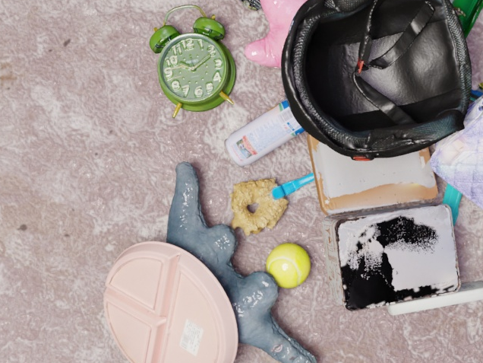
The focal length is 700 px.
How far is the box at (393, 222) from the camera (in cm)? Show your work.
Opposite edges: (321, 141), (348, 309)
Actual span ≈ 24.1 cm
Span in pixels = √((348 - 321)² + (309 - 141)²) = 170 px
Distance from the camera = focal length · actual span / span in pixels = 700 · 24.1 / 170 = 99.2 cm
